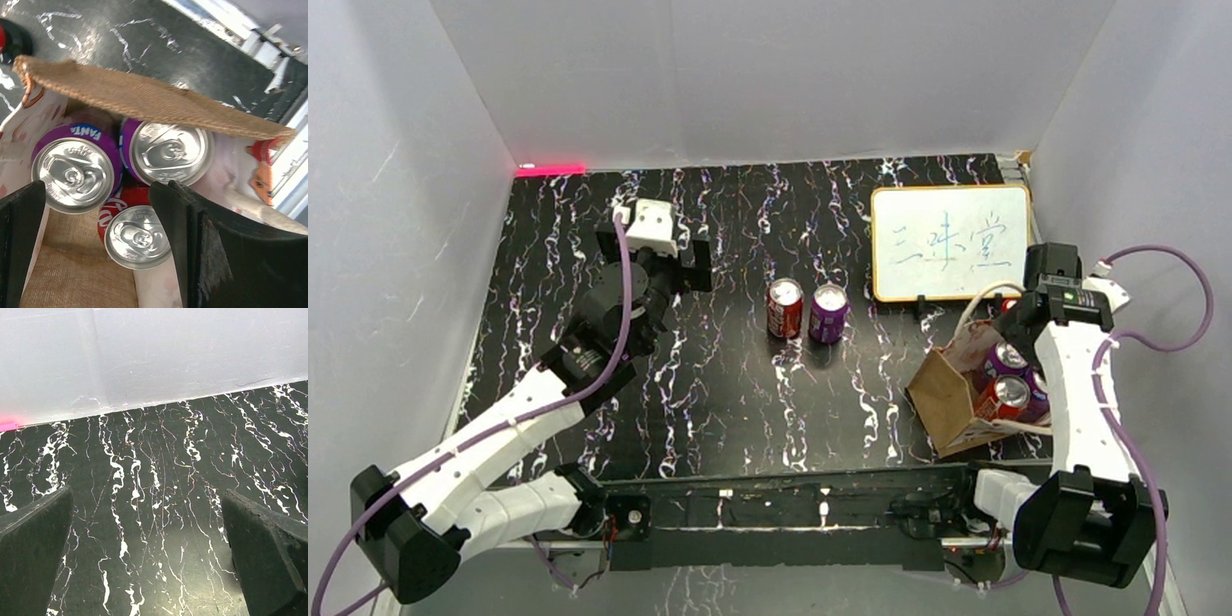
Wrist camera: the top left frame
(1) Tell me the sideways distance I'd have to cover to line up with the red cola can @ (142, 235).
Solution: 25 millimetres to the right.
